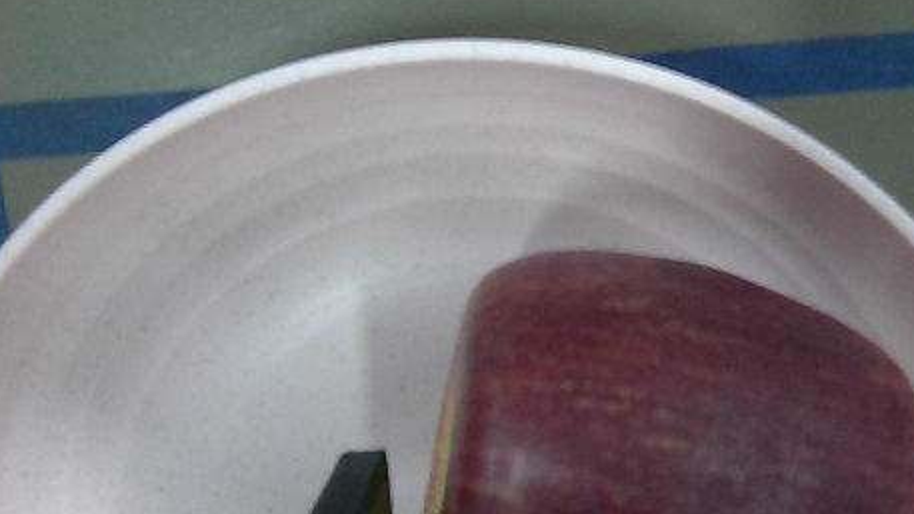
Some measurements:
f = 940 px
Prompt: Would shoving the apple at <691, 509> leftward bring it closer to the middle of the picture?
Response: Yes.

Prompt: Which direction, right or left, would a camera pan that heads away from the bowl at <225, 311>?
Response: Right.

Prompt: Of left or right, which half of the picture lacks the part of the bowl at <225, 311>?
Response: Right.

